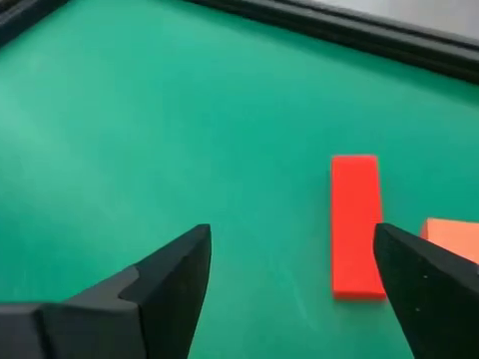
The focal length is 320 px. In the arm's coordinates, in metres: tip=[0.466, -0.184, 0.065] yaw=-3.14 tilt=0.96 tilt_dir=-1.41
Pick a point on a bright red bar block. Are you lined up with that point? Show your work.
Bright red bar block: at (355, 224)
Where the gripper would land if lowered vertically: (309, 292)
Offset right in the picture ≈ 0.027 m
Offset up in the picture ≈ 0.030 m
Picture right, in the arm's axes = (cos(yaw), sin(yaw)) = (cos(-3.14), sin(-3.14)) = (-1.000, -0.002)
Picture up, in the arm's axes = (-sin(yaw), cos(yaw)) = (0.002, -1.000)
Move = offset right * picture right + offset up * picture up = 0.027 * (-1.000, -0.002) + 0.030 * (0.002, -1.000) = (-0.027, -0.030) m
Goal = tip + move = (0.466, -0.184) + (-0.027, -0.030) = (0.439, -0.214) m
Length of the move = sqrt((-0.027)^2 + (-0.030)^2) = 0.040 m
Lined up (within 0.02 m)? 0.040 >= 0.02, so no
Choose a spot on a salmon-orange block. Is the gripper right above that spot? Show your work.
Salmon-orange block: at (466, 245)
Where the gripper would land if lowered vertically: (309, 292)
Offset right in the picture ≈ 0.075 m
Offset up in the picture ≈ 0.014 m
Picture right, in the arm's axes = (cos(yaw), sin(yaw)) = (cos(-3.14), sin(-3.14)) = (-1.000, -0.002)
Picture up, in the arm's axes = (-sin(yaw), cos(yaw)) = (0.002, -1.000)
Move = offset right * picture right + offset up * picture up = 0.075 * (-1.000, -0.002) + 0.014 * (0.002, -1.000) = (-0.075, -0.014) m
Goal = tip + move = (0.466, -0.184) + (-0.075, -0.014) = (0.391, -0.198) m
Length of the move = sqrt((-0.075)^2 + (-0.014)^2) = 0.076 m
Lined up (within 0.02 m)? 0.076 >= 0.02, so no
